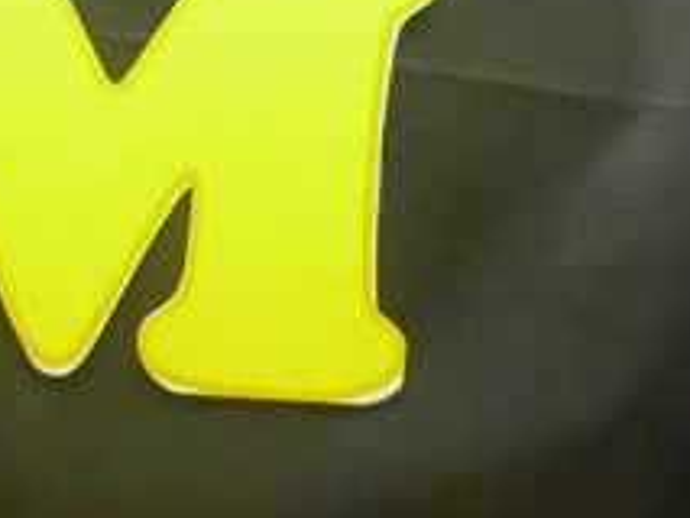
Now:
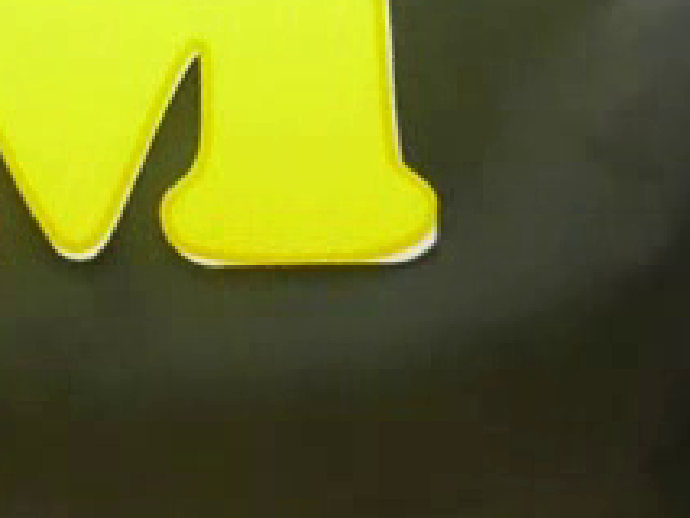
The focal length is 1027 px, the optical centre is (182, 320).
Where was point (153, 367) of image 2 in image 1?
[114, 480]
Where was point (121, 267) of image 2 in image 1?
[93, 384]
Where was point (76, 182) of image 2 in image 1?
[58, 298]
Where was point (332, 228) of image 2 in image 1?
[302, 365]
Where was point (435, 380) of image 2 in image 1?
[384, 513]
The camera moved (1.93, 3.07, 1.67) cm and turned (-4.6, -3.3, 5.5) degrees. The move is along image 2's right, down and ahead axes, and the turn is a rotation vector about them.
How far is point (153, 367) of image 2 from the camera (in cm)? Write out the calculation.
Same point in image 1: (114, 480)
Lens distortion: too large to triangulate
Estimated depth ≈ 60.8 cm
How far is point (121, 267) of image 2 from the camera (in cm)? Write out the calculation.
Same point in image 1: (93, 384)
Lens distortion: too large to triangulate
Estimated depth ≈ 59.7 cm
